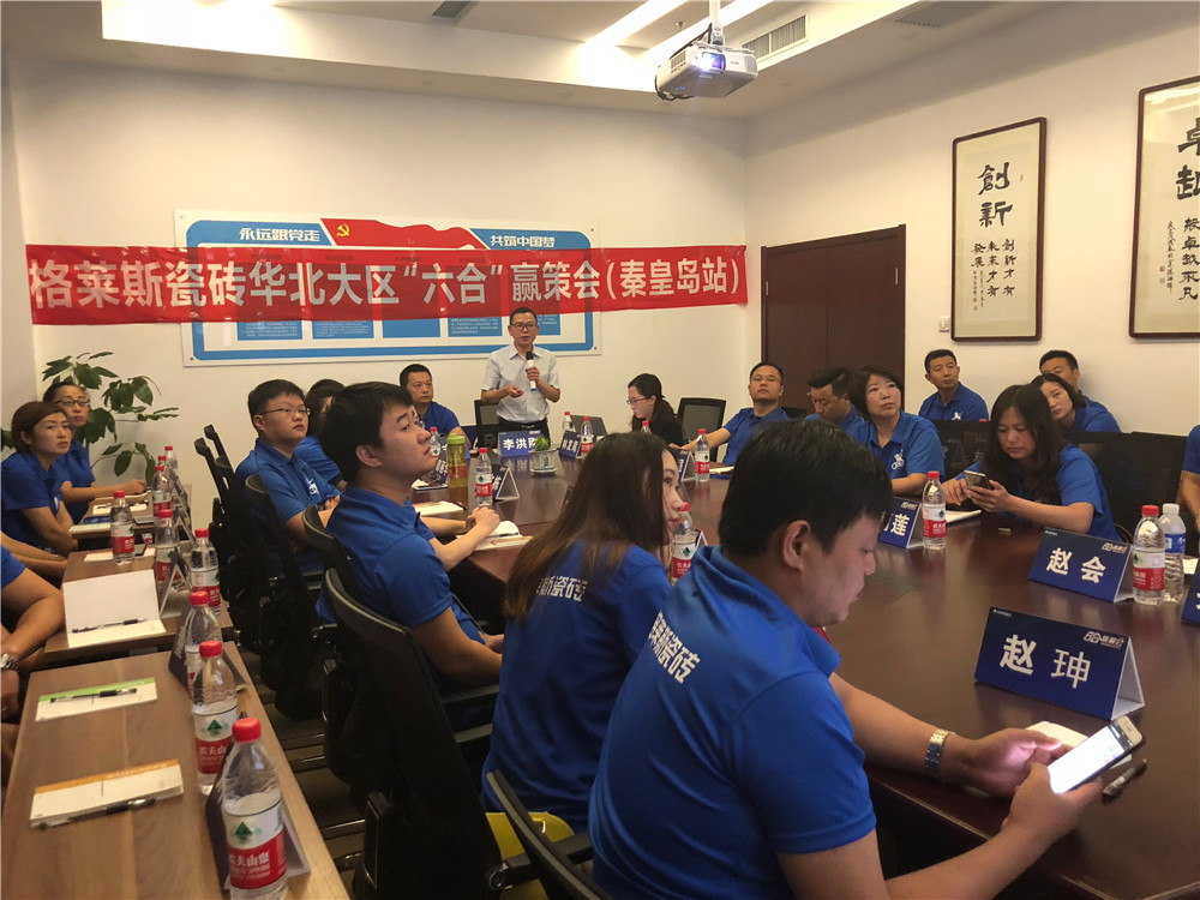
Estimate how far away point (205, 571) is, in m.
2.342
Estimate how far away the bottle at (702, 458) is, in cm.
440.7
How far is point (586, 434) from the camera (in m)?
5.233
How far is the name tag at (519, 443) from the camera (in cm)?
555.1
